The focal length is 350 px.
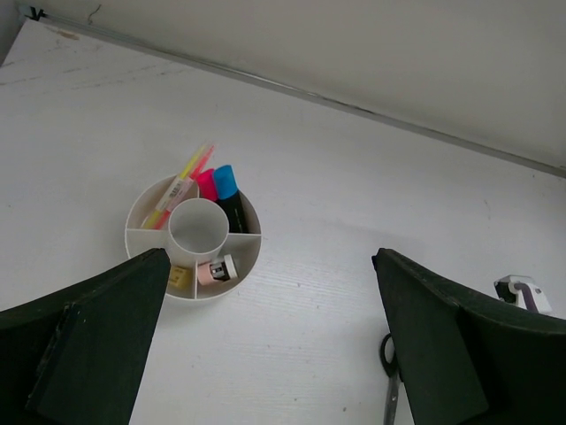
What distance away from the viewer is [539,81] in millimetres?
581

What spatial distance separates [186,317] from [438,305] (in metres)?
0.40

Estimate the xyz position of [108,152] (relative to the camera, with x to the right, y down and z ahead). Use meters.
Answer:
(-0.247, -0.090, 0.480)

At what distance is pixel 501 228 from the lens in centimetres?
67.0

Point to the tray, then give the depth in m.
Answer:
(141, 212), 0.390 m

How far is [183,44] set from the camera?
57.9 centimetres

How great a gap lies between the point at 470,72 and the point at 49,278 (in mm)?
691

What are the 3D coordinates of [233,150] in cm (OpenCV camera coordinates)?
(-8.1, -10.4, 54.4)

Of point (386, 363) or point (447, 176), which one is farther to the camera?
point (447, 176)

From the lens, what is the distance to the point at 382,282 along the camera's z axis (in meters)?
0.14

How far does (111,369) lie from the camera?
101mm

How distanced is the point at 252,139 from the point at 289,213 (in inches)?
5.42

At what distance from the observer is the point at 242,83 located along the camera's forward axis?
0.60 m

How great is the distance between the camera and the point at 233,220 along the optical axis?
1.367ft

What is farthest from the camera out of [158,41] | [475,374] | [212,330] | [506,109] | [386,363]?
[506,109]

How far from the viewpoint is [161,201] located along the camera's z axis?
0.41m

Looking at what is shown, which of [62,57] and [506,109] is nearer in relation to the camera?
[62,57]

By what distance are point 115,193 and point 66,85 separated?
0.18 metres
